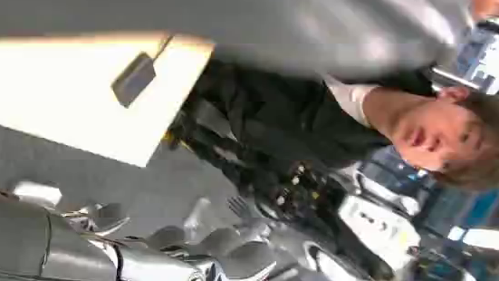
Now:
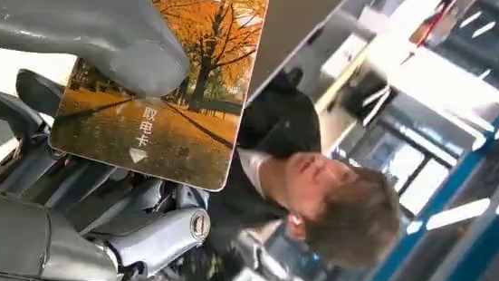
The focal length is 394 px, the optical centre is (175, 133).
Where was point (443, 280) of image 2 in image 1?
out of view
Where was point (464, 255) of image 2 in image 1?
out of view
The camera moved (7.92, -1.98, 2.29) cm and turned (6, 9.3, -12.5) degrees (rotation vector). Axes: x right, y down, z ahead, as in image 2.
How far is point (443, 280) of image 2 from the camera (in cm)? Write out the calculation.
In image 1: out of view, so can't triangulate
Estimated depth ≈ 351.0 cm
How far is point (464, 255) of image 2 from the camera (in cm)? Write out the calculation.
In image 1: out of view, so can't triangulate
Estimated depth ≈ 354.7 cm
